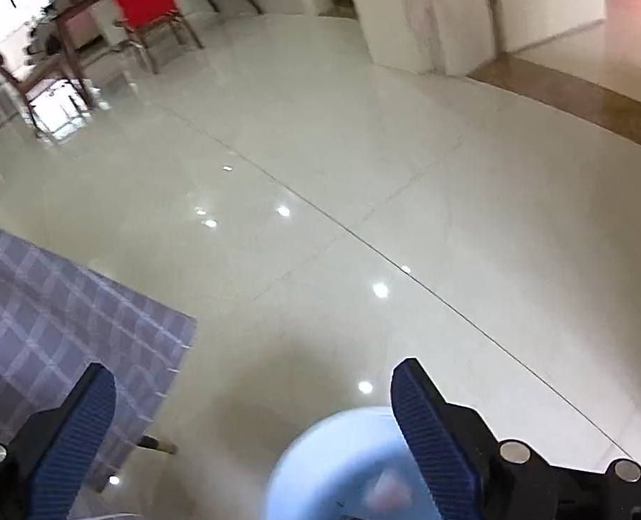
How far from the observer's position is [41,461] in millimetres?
61

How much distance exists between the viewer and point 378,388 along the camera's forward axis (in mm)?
800

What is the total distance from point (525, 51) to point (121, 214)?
1736 millimetres

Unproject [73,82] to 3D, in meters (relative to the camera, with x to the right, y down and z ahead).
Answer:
(-1.681, -1.254, 2.491)

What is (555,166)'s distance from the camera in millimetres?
1049

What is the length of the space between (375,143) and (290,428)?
2.947 ft

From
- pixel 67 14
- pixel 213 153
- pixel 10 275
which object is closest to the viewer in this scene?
pixel 10 275

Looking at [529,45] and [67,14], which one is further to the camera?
[67,14]

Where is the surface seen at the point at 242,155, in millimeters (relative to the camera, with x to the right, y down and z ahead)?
(-271, -371, 1494)

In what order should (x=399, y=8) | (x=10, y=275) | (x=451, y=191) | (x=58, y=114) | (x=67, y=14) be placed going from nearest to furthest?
1. (x=10, y=275)
2. (x=451, y=191)
3. (x=399, y=8)
4. (x=67, y=14)
5. (x=58, y=114)

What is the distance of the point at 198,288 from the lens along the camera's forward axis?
3.634 feet

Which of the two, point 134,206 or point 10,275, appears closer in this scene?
point 10,275

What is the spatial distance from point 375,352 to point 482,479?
0.798 metres

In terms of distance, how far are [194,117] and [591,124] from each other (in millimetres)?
1622

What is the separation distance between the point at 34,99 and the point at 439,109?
2.889 meters

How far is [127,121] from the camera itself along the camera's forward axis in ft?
6.972

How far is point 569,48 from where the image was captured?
145.4 centimetres

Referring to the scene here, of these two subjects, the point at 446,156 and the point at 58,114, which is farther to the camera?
the point at 58,114

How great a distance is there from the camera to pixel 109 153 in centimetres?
189.9

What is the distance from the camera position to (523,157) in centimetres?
110.5

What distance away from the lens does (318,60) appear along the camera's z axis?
1913 mm

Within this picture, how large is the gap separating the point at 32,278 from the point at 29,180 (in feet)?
7.369

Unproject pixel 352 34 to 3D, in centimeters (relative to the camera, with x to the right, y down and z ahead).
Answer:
(19.9, -115.8, 203.8)
